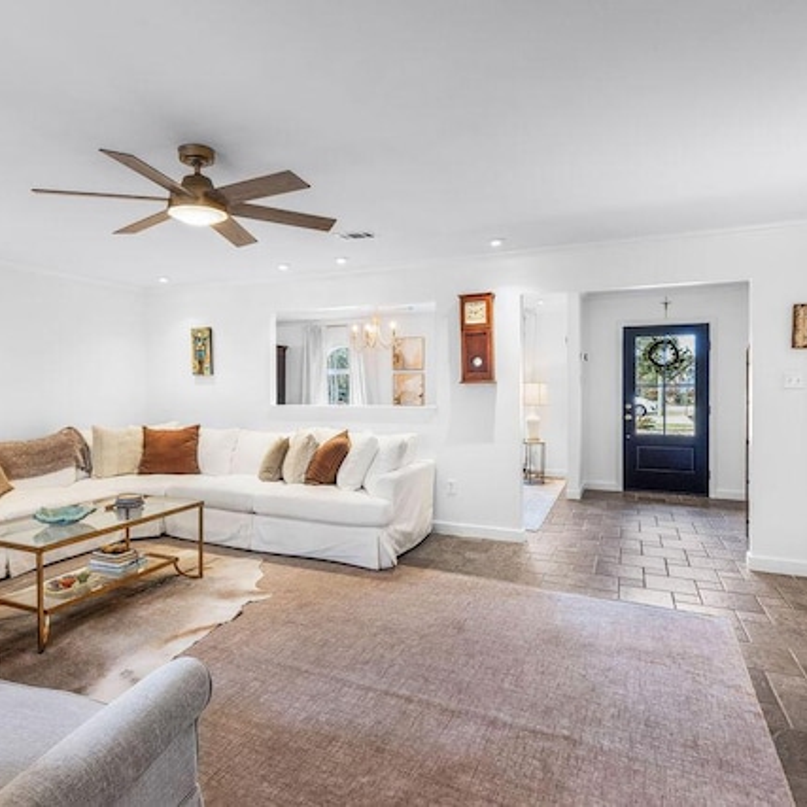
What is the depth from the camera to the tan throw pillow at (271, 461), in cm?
485.0
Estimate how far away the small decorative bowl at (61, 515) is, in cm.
333.6
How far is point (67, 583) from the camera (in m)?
3.236
